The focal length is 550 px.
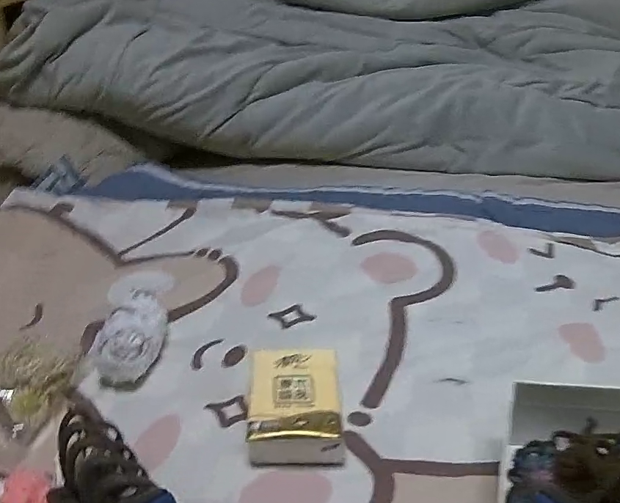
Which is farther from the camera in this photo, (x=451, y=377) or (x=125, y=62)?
(x=125, y=62)

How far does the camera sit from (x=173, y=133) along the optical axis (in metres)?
0.727

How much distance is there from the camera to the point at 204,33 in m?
0.759

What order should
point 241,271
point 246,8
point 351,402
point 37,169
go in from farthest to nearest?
1. point 246,8
2. point 37,169
3. point 241,271
4. point 351,402

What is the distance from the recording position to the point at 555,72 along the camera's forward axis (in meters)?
0.696

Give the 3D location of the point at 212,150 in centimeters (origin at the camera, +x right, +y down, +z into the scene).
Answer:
(-13.6, -14.3, 74.8)

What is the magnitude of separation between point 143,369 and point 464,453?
228 mm

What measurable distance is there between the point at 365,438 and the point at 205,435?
0.328 ft

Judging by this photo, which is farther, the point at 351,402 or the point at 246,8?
the point at 246,8

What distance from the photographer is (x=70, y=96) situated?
2.260ft

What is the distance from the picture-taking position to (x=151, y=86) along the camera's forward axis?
2.244ft

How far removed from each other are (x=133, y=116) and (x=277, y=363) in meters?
0.507

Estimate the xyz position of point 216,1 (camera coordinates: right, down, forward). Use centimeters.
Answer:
(-16.2, -42.8, 84.8)

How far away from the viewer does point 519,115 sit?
0.652 metres

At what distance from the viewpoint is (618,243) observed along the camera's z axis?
18.40 inches

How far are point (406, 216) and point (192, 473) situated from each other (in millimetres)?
310

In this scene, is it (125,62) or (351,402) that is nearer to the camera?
(351,402)

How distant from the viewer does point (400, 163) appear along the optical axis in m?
0.686

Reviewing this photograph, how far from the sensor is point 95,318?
44.7cm

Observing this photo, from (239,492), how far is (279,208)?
31.3cm

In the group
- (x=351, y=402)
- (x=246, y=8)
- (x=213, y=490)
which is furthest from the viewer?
(x=246, y=8)

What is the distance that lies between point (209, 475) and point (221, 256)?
0.236 m

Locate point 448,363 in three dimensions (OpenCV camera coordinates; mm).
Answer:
(95, 75, 359)
